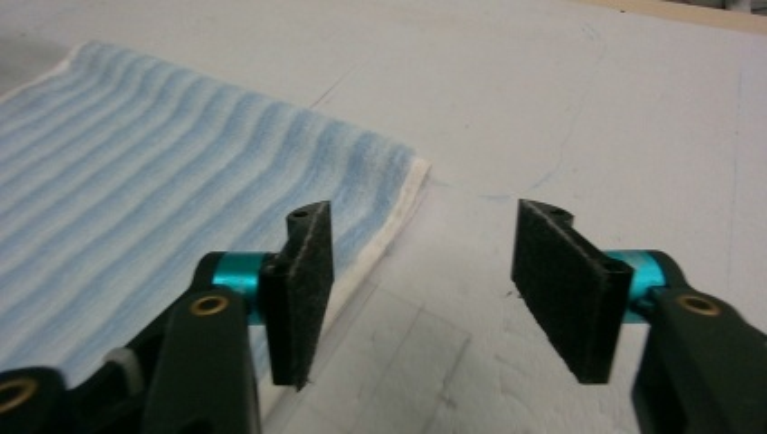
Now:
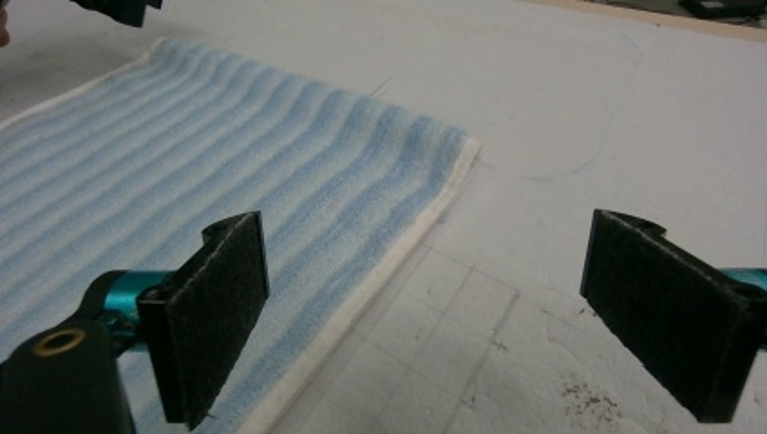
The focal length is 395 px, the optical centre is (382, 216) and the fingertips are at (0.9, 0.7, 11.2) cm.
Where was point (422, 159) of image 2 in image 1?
[366, 183]
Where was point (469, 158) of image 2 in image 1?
[417, 181]
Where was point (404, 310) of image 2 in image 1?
[345, 364]
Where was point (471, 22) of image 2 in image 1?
[424, 16]
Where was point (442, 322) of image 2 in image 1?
[386, 377]
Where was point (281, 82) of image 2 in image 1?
[213, 94]
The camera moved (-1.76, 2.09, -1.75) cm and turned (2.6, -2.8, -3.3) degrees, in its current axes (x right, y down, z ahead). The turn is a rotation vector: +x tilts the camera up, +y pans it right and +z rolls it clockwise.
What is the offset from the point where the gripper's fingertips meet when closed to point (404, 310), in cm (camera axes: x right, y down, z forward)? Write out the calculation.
Match in image 1: (345, 364)
Lens distortion: small
Without the rotation = (345, 364) rotated by (-2.6, 2.8, 3.3) degrees = (355, 382)
Parallax in y = 382 - 310 = 72 px
Pixels from centre = 382 - 216 = 166 px
Depth = (focal length × move down - pixels from centre × move ahead) / parallax = (395 × 2.09 - 166 × (-1.75)) / 72 = (825.55 - (-290.5)) / 72 = 1116.05 / 72 = 15.5 cm
Right of the camera = (x - centre x) × depth / focal length = (404 - 382) × 15.5 / 395 = 0.9 cm
Down from the camera = (y - centre y) × depth / focal length = (310 - 216) × 15.5 / 395 = 3.7 cm
From the fingertips = (right, down, depth) - fingertips = (0.9, 3.7, 15.5) - (0.9, 0.7, 11.2) = (0.0, 3.0, 4.3) cm
Between the fingers? no
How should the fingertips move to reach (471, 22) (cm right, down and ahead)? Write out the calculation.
Match in image 1: (424, 16)
Lens distortion: small
Without the rotation = (424, 16) rotated by (-2.6, 2.8, 3.3) degrees = (453, 40)
Parallax in x = 453 - 471 = -18 px
Pixels from centre = 453 - 382 = 71 px
Depth = (focal length × move right - pixels from centre × move ahead) / parallax = (395 × (-1.76) - 71 × (-1.75)) / (-18) = (-695.2 - (-124.25)) / (-18) = -570.95 / (-18) = 31.7 cm
Right of the camera = (x - centre x) × depth / focal length = (471 - 382) × 31.7 / 395 = 7.1 cm
Down from the camera = (y - centre y) × depth / focal length = (22 - 216) × 31.7 / 395 = -15.6 cm
From the fingertips = (right, down, depth) - fingertips = (7.1, -15.6, 31.7) - (0.9, 0.7, 11.2) = (6.2, -16.3, 20.5) cm
Between the fingers? no
